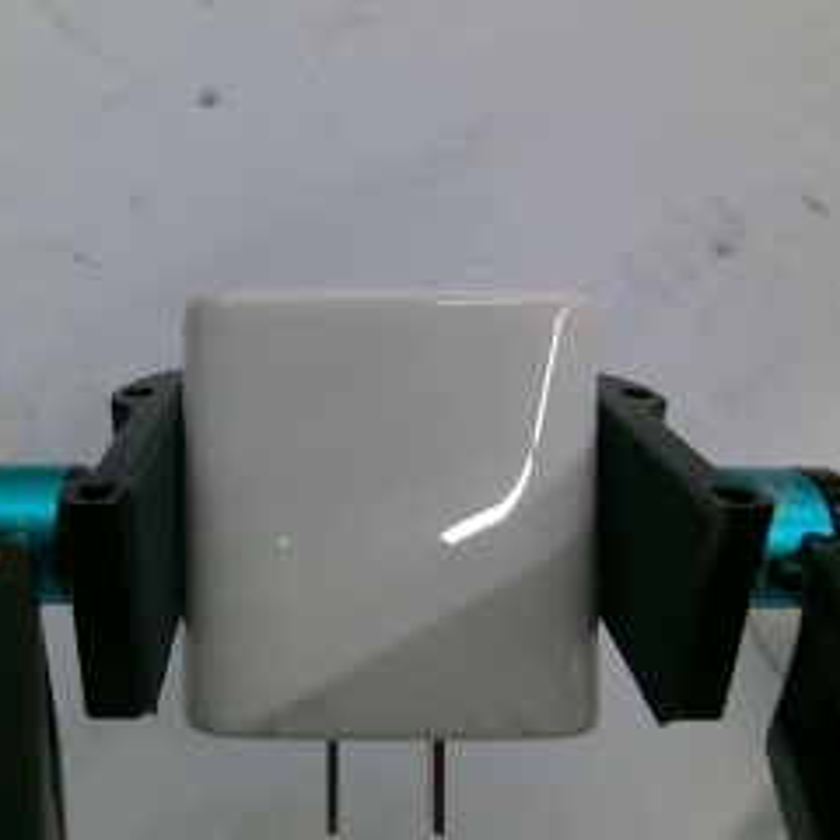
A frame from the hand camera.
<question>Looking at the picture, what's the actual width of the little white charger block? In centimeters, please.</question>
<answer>4.9</answer>
